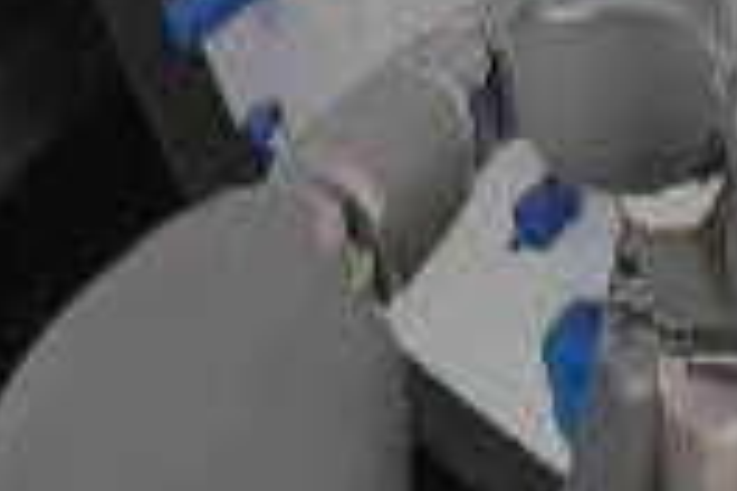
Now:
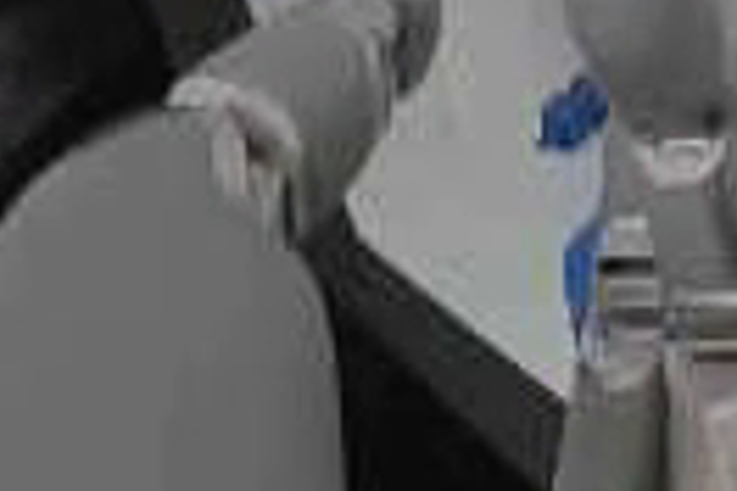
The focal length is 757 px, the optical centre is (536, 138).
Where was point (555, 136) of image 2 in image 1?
[527, 235]
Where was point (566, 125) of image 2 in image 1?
[535, 225]
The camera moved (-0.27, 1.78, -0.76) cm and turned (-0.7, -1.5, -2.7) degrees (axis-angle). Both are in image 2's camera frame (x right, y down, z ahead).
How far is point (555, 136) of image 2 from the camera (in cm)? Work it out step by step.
In image 1: (527, 235)
Lens distortion: too large to triangulate
Depth ~ 19.3 cm
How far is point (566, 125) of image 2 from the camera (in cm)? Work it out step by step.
In image 1: (535, 225)
Lens distortion: too large to triangulate
Depth ~ 19.1 cm
